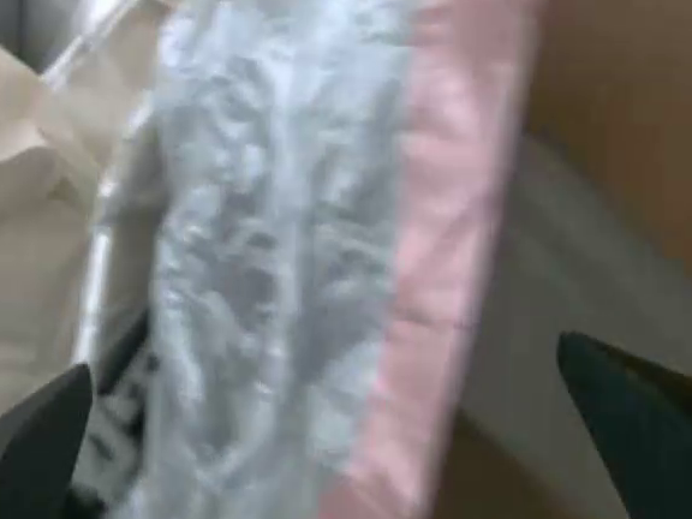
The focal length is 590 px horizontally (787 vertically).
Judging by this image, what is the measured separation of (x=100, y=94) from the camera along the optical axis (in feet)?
1.671

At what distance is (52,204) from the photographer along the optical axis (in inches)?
15.77

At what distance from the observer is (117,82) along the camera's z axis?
1.713 feet

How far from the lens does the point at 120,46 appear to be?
529mm

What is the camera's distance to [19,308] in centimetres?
39.0

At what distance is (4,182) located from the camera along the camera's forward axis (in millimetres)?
359

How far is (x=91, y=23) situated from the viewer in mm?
571
